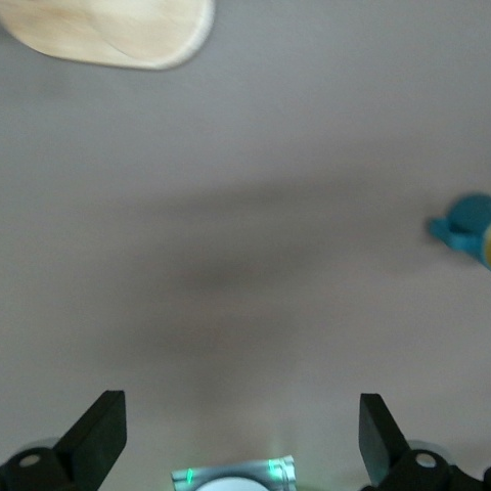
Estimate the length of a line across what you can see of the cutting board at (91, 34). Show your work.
Physical size ≈ 19.5 cm
Opposite edges: (13, 34), (207, 34)
Size in pixels = 207 - 13 = 194 px
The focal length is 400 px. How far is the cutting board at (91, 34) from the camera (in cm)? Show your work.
Distance from the camera = focal length · physical size / size in pixels = 400 · 19.5 / 194 = 40.2 cm
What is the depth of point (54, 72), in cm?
42.0
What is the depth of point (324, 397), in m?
0.590
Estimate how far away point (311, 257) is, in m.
0.513
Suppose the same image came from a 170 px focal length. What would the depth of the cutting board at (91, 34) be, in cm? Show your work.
Distance from the camera = focal length · physical size / size in pixels = 170 · 19.5 / 194 = 17.1 cm
